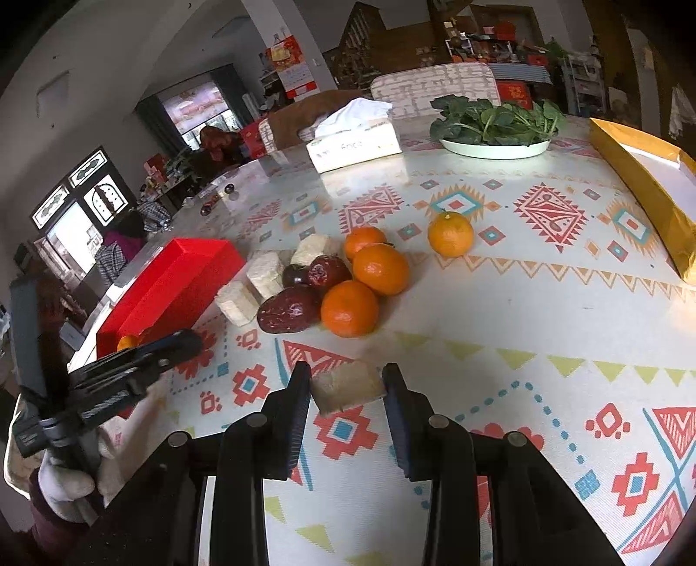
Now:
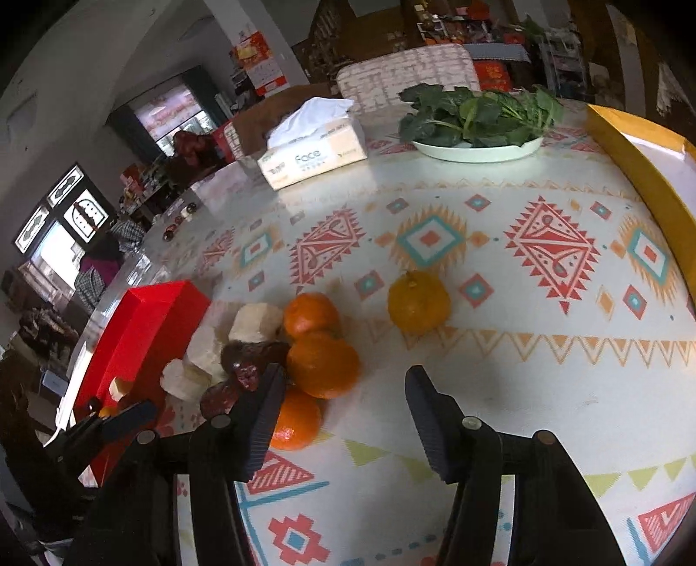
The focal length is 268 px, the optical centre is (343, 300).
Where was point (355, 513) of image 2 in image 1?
hidden
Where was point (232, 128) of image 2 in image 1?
[266, 124]
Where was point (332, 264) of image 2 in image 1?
[377, 220]
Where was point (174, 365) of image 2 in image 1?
[232, 285]
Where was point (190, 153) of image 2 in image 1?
[216, 149]
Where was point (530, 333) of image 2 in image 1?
[534, 261]
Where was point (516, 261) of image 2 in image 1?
[522, 220]
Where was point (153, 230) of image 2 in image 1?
[183, 211]
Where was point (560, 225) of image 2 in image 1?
[557, 200]
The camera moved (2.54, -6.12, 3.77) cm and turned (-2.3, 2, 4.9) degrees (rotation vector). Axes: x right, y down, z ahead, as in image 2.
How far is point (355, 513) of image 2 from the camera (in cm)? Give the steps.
In image 1: hidden, so can't triangulate
Estimated depth ≈ 9.7 cm
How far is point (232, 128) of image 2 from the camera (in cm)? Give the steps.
In image 1: (266, 124)
Lens distortion: too large to triangulate
Estimated depth ≈ 81.5 cm
